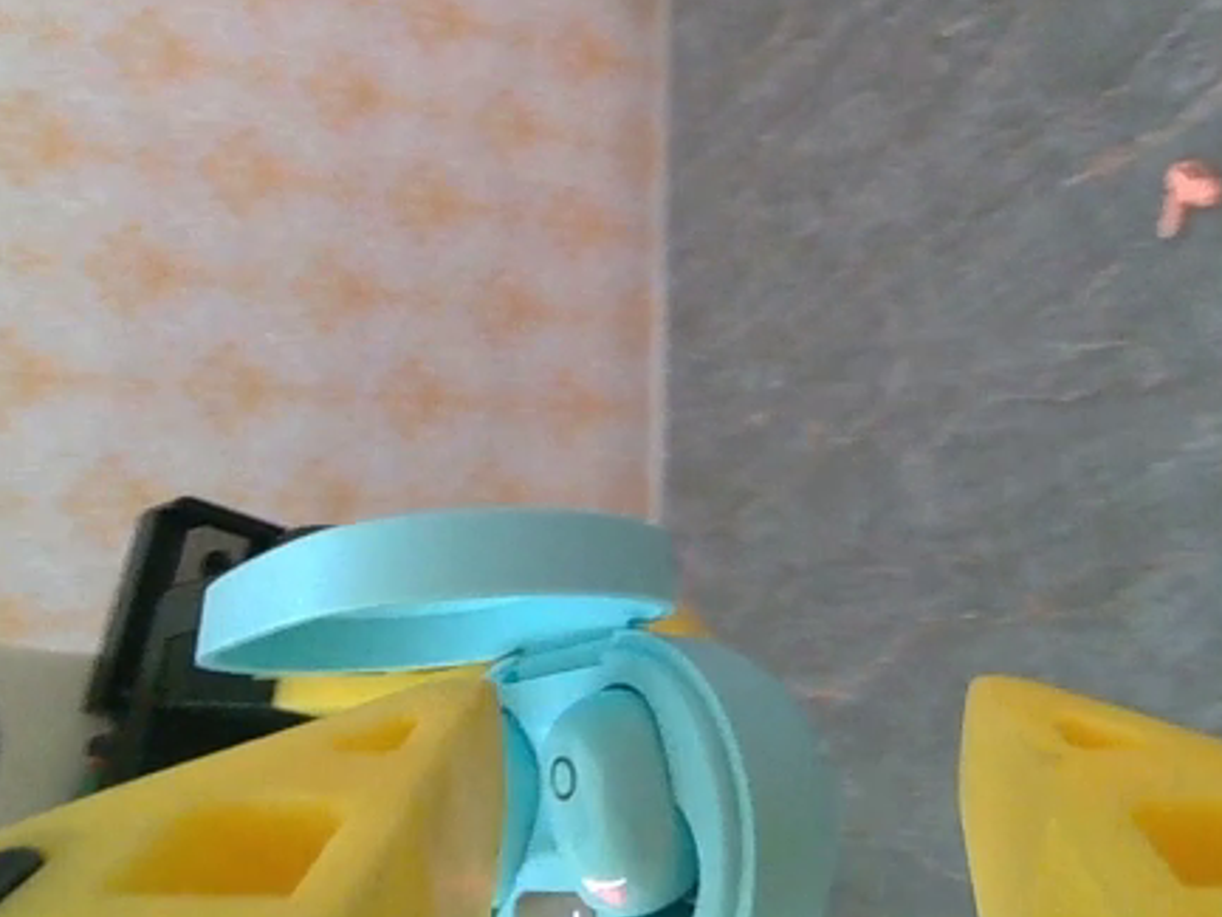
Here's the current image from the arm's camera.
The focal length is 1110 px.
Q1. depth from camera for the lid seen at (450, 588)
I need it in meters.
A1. 0.096 m

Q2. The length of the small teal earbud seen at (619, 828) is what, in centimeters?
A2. 2.1 cm

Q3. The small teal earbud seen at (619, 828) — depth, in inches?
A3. 4.2 in

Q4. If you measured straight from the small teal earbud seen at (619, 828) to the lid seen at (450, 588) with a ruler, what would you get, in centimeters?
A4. 3.1 cm

